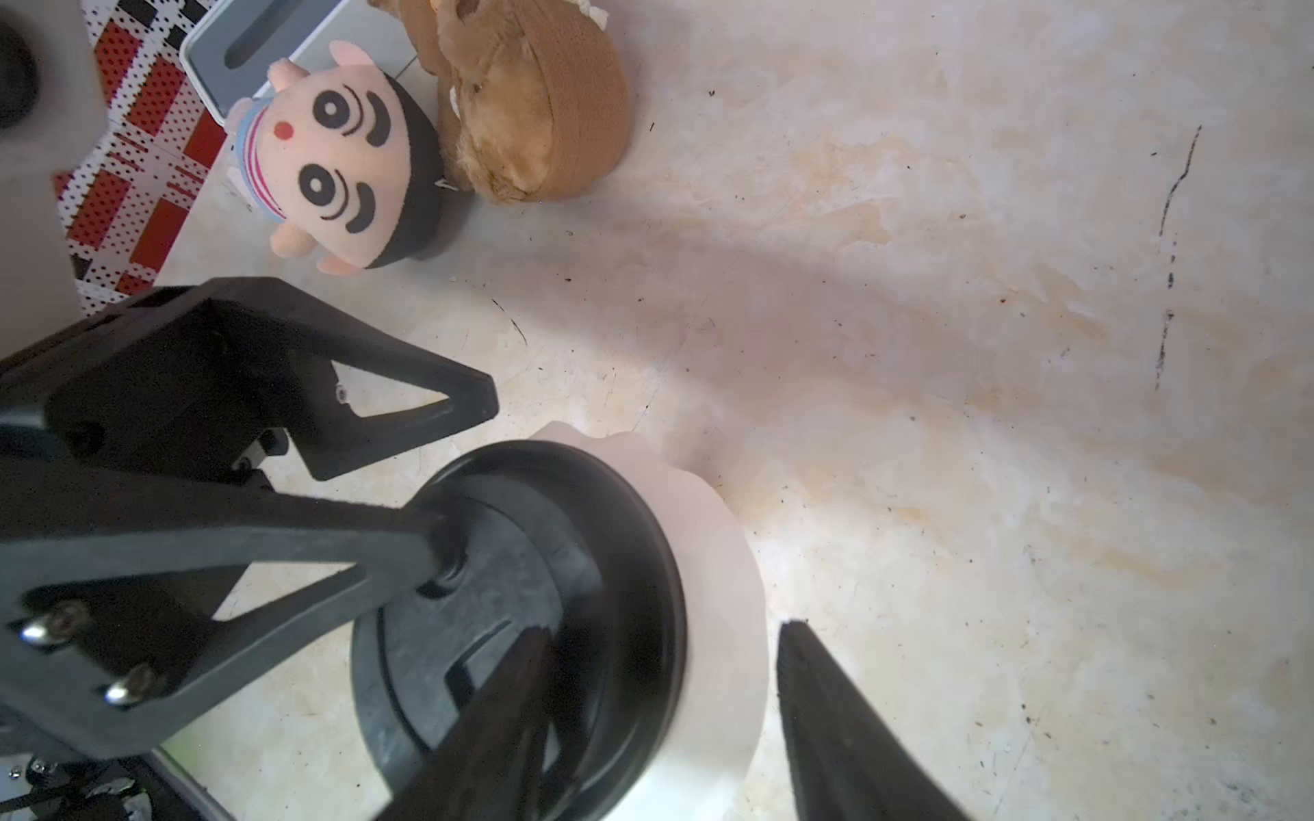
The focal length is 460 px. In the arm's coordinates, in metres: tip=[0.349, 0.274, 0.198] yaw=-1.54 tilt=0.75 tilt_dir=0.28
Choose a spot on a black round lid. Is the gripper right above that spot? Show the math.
Black round lid: pixel (568, 551)
Spot straight below the gripper: (673, 655)
Gap right in the picture ≈ -0.023 m
Gap up in the picture ≈ 0.021 m
Picture right, in the arm's axes = (cos(yaw), sin(yaw)) = (cos(-1.54), sin(-1.54)) = (0.031, -1.000)
Picture up, in the arm's axes = (-sin(yaw), cos(yaw)) = (1.000, 0.031)
Move = gap right * picture right + gap up * picture up = -0.023 * (0.031, -1.000) + 0.021 * (1.000, 0.031) = (0.020, 0.024) m
New position = tip + move = (0.349, 0.274) + (0.020, 0.024) = (0.369, 0.298) m
Distance to move = sqrt(0.020^2 + 0.024^2) = 0.031 m
Lined up (within 0.02 m)? 0.031 >= 0.02, so no
